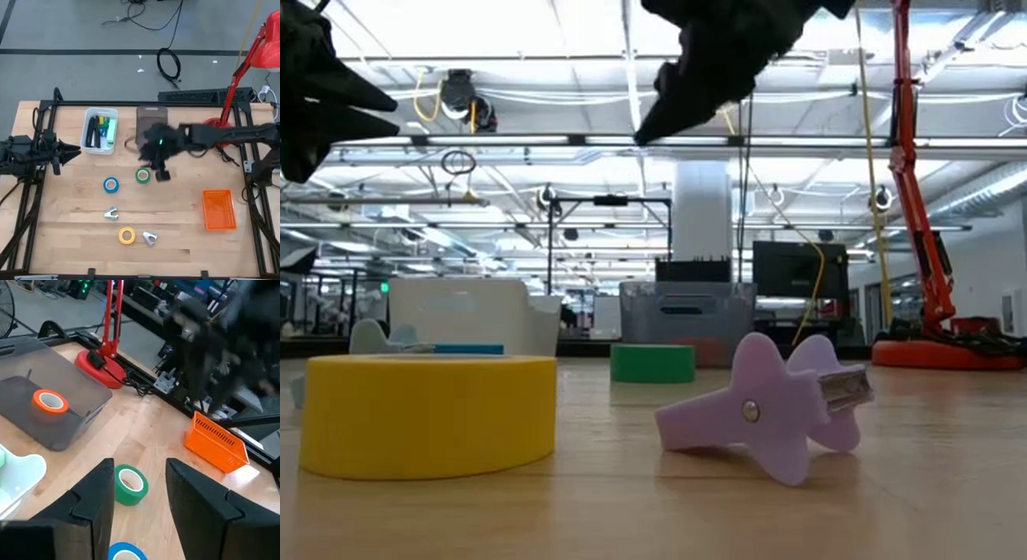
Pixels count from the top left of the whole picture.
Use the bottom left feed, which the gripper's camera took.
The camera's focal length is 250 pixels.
Q1. Is the grey bin at (5, 385) less than 40 cm from the gripper's fingertips? Answer in JSON.
A1. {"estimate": true}

